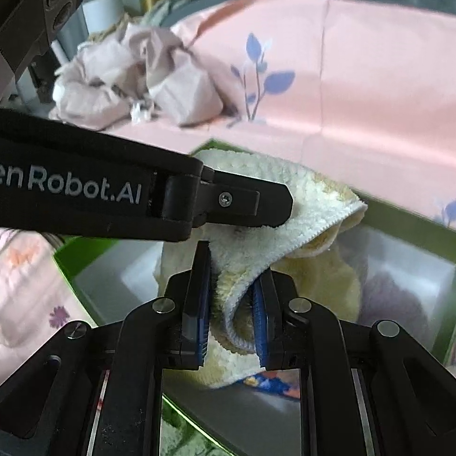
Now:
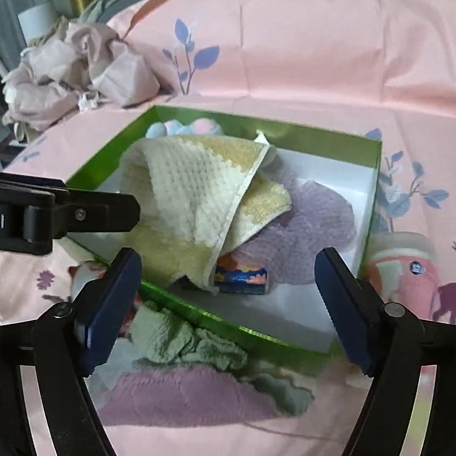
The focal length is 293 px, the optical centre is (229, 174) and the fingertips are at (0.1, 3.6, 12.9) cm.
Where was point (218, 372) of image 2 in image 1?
out of view
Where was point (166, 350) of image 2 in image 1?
[174, 455]
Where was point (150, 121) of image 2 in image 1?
[209, 147]
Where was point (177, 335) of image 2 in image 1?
[188, 443]
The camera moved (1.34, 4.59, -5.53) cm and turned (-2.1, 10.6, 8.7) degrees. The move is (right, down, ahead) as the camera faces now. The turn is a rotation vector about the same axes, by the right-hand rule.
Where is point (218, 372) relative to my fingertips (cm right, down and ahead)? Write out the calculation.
Same point in image 1: out of view, so can't triangulate
Depth by eye: about 15.4 cm
Right of the camera: about -0.7 cm
Down from the camera: about 12.5 cm
Offset = (right, down, depth) - fingertips = (-0.7, 12.5, 15.4) - (0.1, 3.6, 12.9) = (-0.8, 8.9, 2.5) cm
Would closing now pinch that exact spot? no
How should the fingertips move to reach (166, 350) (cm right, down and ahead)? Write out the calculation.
Same point in image 1: (174, 455)
Lens distortion: too large to triangulate
Depth by eye: about 15.9 cm
Right of the camera: about -4.0 cm
Down from the camera: about 11.2 cm
Offset = (right, down, depth) - fingertips = (-4.0, 11.2, 15.9) - (0.1, 3.6, 12.9) = (-4.1, 7.6, 3.0) cm
Would closing now pinch that exact spot? no
